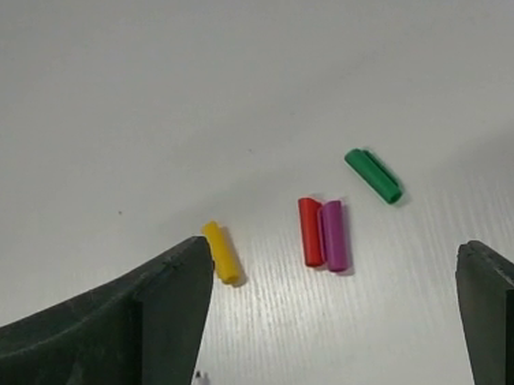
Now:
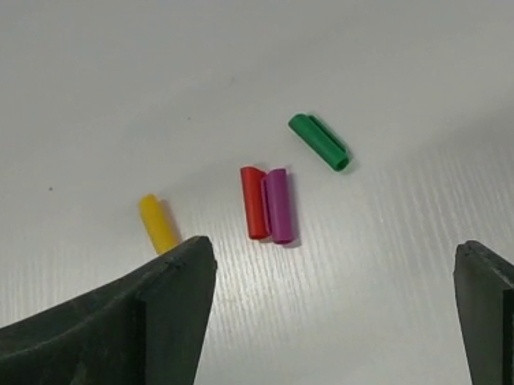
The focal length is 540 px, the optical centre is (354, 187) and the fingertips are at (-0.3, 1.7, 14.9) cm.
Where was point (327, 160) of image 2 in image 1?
[381, 193]
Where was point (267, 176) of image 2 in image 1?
[323, 207]
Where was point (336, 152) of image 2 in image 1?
[390, 186]
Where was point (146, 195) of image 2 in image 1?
[209, 222]
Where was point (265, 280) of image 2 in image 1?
[320, 306]
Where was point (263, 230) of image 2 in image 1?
[318, 258]
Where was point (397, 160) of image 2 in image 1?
[447, 195]
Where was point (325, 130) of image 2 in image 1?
[379, 164]
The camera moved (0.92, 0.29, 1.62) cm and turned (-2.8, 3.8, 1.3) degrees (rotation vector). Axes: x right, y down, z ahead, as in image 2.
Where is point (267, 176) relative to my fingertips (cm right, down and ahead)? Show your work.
In image 1: (323, 207)
Lens distortion: small
With the camera's turn undone = (323, 207) rotated by (2.8, -3.8, -1.3) degrees = (287, 182)
Parallax in x = 287 - 267 = 20 px
Pixels from centre = 287 - 354 = -67 px
Depth = (focal length * move right - pixels from centre * move ahead) / parallax = (540 * 0.92 - (-67) * 1.62) / 20 = (496.8 - (-108.54)) / 20 = 605.34 / 20 = 30.3 cm
Right of the camera = (x - centre x) * depth / focal length = (267 - 354) * 30.3 / 540 = -4.9 cm
Down from the camera = (y - centre y) * depth / focal length = (176 - 187) * 30.3 / 540 = -0.6 cm
From the fingertips = (right, down, depth) - fingertips = (-4.9, -0.6, 30.3) - (-0.3, 1.7, 14.9) = (-4.6, -2.3, 15.4) cm
Would the fingertips close on that exact spot? no
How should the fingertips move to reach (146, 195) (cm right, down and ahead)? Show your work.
In image 1: (209, 222)
Lens distortion: small
With the camera's turn undone = (209, 222) rotated by (2.8, -3.8, -1.3) degrees = (171, 200)
Parallax in x = 171 - 146 = 25 px
Pixels from centre = 171 - 354 = -183 px
Depth = (focal length * move right - pixels from centre * move ahead) / parallax = (540 * 0.92 - (-183) * 1.62) / 25 = (496.8 - (-296.46)) / 25 = 793.26 / 25 = 31.7 cm
Right of the camera = (x - centre x) * depth / focal length = (146 - 354) * 31.7 / 540 = -12.2 cm
Down from the camera = (y - centre y) * depth / focal length = (195 - 187) * 31.7 / 540 = 0.5 cm
From the fingertips = (right, down, depth) - fingertips = (-12.2, 0.5, 31.7) - (-0.3, 1.7, 14.9) = (-11.9, -1.2, 16.8) cm
Would the fingertips close on that exact spot? no
